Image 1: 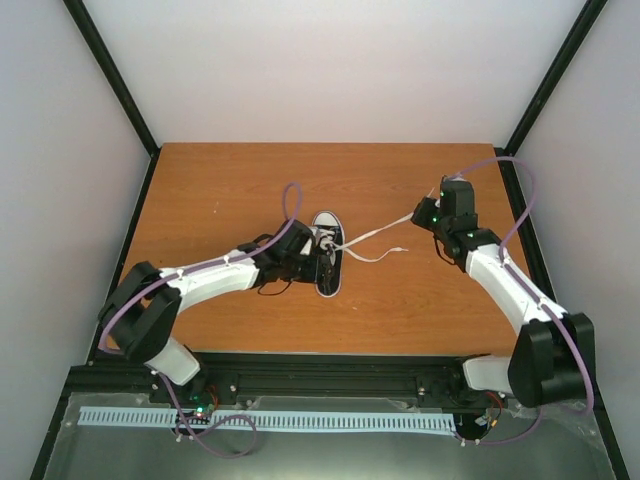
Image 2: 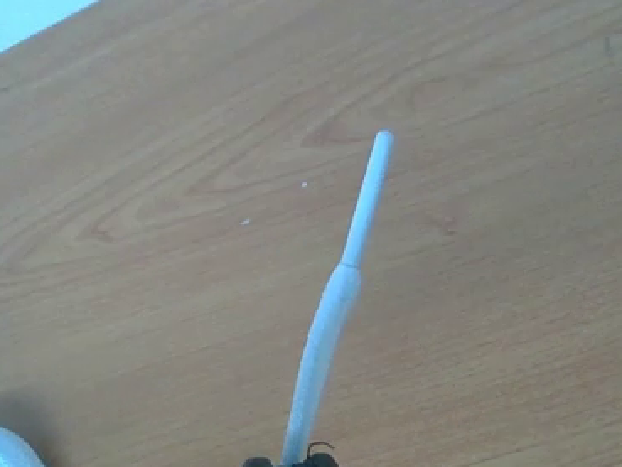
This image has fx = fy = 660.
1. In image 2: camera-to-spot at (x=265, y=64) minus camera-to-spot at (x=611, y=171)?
10 centimeters.
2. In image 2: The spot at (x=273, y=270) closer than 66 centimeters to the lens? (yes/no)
Yes.
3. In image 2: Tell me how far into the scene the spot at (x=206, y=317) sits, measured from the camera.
33 centimeters.
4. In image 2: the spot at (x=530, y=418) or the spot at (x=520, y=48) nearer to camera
The spot at (x=530, y=418).
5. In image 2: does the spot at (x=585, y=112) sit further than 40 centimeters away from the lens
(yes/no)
No.
